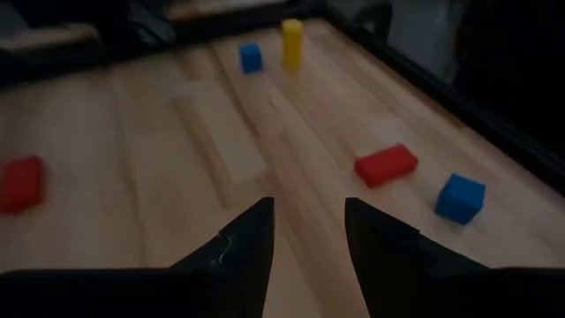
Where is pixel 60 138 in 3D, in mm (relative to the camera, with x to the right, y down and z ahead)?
(-273, -26, 345)

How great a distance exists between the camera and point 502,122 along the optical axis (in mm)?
338

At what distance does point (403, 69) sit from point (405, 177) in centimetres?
20.1

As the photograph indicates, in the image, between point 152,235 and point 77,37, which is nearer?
point 152,235

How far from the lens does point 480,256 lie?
0.25 m

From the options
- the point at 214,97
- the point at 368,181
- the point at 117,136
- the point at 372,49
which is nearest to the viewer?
the point at 368,181

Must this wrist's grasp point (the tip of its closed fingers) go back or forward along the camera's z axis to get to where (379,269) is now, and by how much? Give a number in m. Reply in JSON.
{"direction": "back", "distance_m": 0.032}

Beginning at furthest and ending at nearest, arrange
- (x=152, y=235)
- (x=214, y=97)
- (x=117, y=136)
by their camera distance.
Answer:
(x=214, y=97) > (x=117, y=136) > (x=152, y=235)

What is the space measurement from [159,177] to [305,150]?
16.2cm

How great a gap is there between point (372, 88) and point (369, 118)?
67 millimetres

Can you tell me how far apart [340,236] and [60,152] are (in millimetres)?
328

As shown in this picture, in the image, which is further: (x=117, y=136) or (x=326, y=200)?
(x=117, y=136)

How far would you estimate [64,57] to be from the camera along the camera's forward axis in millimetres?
429

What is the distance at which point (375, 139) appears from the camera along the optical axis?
1.121ft

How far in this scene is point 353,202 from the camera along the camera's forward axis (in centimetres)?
10.2

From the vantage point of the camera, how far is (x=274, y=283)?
0.23 meters

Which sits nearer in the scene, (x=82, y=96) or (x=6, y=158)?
(x=6, y=158)

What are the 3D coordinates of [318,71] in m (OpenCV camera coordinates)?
(0.051, -0.135, 0.438)

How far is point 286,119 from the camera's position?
0.36 meters

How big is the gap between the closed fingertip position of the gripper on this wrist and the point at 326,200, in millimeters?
179

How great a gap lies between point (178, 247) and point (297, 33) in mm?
320

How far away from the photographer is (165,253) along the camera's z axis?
0.817ft

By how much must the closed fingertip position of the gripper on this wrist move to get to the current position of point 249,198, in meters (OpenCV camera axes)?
(-0.046, 0.020, 0.178)

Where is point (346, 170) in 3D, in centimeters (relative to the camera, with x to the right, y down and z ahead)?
(6.6, 1.2, 31.0)

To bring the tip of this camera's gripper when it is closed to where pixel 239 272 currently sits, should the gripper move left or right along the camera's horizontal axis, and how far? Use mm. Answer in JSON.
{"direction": "left", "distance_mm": 20}

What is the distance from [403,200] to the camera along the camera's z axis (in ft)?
0.94

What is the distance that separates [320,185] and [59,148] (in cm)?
30.6
